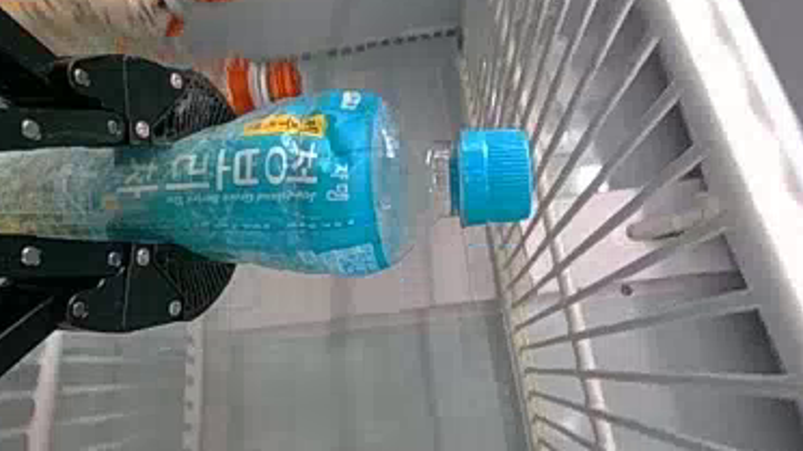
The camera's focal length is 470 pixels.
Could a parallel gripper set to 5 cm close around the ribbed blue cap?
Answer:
Yes.
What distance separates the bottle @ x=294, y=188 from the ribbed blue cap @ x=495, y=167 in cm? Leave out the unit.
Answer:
5.8
